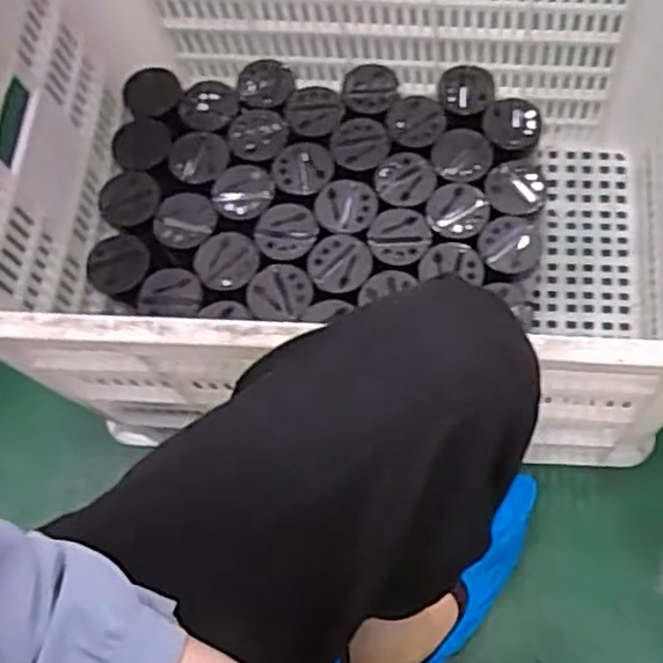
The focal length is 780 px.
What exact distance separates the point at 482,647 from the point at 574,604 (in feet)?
0.327

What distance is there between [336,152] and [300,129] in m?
0.046

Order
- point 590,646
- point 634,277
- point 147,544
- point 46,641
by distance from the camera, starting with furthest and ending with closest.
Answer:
point 634,277, point 590,646, point 147,544, point 46,641

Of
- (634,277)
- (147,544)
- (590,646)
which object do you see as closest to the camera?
(147,544)

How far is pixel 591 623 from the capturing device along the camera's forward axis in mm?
731

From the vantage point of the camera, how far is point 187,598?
44.0cm

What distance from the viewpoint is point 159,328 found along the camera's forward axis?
53.9 centimetres

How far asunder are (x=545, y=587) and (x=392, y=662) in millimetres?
205

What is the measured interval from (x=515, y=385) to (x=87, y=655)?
0.810 ft

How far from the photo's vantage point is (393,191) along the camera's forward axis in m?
0.771

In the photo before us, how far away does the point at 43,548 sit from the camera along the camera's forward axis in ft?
1.432

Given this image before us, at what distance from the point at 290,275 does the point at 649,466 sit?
438 millimetres

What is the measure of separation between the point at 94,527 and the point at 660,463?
1.998 ft

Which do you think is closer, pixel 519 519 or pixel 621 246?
pixel 519 519

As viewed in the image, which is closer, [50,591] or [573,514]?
[50,591]

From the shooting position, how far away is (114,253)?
2.569 feet

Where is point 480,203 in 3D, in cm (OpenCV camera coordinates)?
(14.7, -12.5, 75.7)

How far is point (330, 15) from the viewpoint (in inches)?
30.55

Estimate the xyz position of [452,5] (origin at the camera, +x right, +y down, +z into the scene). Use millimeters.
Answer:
(116, -305, 738)

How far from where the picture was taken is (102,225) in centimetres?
79.9

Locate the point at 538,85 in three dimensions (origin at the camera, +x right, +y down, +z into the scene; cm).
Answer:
(22.3, -26.4, 82.6)

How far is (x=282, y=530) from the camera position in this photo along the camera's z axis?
0.431 meters

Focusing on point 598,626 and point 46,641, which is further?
point 598,626
